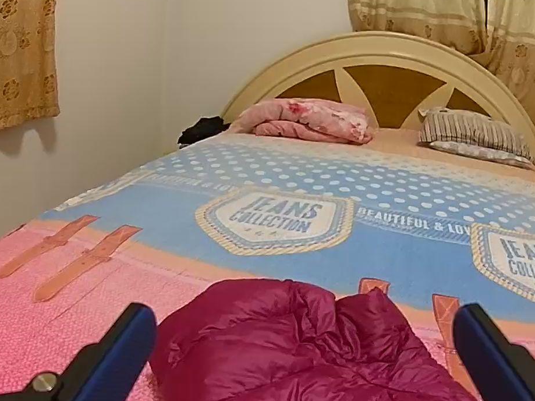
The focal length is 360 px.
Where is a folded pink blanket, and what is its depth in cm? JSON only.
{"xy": [311, 120], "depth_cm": 143.3}
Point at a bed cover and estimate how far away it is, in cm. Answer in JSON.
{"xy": [20, 358], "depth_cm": 27.6}
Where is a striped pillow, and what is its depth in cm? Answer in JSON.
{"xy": [475, 138], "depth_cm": 154.8}
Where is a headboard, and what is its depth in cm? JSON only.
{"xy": [382, 56], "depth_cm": 177.1}
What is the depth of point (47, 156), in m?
1.250
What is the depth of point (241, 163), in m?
1.049
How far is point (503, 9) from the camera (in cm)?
152.7
